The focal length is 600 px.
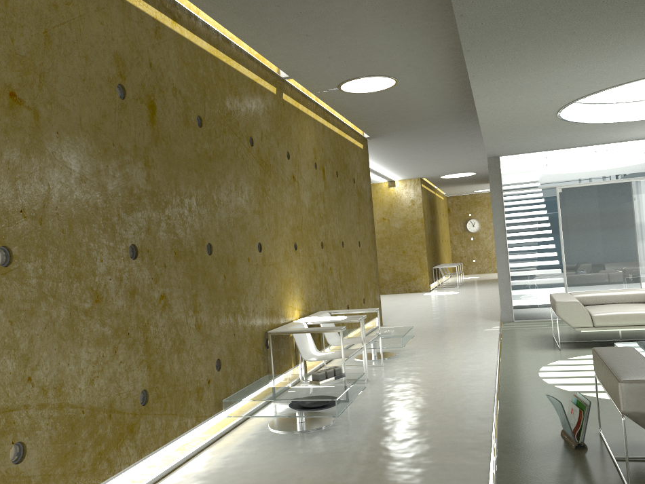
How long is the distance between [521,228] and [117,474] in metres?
7.83

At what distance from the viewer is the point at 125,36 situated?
384 cm

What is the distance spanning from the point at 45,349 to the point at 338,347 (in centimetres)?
479

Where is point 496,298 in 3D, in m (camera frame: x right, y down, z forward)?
(4.00, 1.29, 13.82)

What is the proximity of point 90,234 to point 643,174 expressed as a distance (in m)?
8.59

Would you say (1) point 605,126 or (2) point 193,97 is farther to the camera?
(1) point 605,126

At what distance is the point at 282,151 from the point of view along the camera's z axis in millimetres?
6460

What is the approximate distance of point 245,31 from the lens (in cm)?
517

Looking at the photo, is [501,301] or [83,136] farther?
[501,301]

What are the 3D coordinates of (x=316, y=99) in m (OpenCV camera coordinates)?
(-0.08, -1.86, 7.86)

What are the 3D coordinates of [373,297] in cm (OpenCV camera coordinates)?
(86, 94, 1013)

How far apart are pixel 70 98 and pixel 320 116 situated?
16.2 feet

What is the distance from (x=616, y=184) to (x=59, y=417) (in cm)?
876

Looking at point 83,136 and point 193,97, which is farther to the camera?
point 193,97

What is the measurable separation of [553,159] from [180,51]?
22.8 ft

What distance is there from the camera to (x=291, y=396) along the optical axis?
449 centimetres

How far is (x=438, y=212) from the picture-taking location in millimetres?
21527

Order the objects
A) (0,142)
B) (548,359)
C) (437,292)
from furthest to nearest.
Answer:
(437,292) → (548,359) → (0,142)

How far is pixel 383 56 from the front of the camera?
615cm

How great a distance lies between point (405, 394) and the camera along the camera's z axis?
5522 mm

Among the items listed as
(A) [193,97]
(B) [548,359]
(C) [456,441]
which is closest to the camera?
(C) [456,441]

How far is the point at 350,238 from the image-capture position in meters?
8.97

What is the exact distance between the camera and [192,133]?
4576 mm
